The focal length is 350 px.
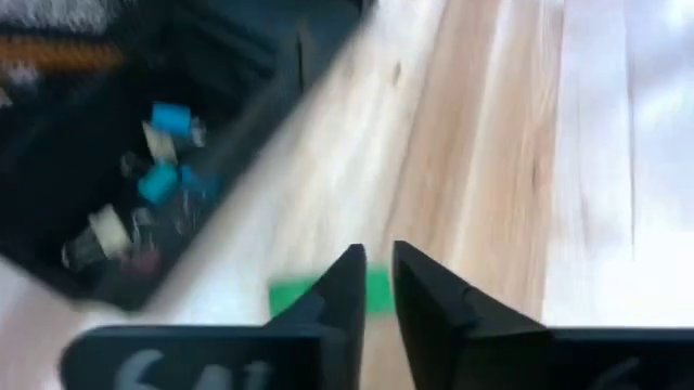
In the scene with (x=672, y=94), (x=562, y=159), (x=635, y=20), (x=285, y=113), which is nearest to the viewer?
(x=285, y=113)

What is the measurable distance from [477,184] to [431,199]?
2.7cm

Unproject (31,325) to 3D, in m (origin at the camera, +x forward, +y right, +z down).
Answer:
(0.128, -0.117, 0.047)

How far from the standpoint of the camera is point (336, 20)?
0.198 metres

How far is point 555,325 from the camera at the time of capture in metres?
0.153

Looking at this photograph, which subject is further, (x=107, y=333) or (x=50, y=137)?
(x=50, y=137)

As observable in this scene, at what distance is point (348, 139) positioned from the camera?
0.176m

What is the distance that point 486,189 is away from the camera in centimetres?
17.5

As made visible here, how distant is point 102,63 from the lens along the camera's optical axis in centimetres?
13.0

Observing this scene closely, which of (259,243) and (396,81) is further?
(396,81)

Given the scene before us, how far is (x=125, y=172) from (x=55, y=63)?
0.047m

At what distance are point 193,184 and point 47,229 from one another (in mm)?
55

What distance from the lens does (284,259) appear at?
15.0 centimetres

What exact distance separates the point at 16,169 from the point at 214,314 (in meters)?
0.085

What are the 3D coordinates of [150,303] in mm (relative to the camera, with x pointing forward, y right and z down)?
(135, -77, 41)

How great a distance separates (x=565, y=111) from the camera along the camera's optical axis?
0.661 feet

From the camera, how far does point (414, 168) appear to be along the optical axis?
0.174 m
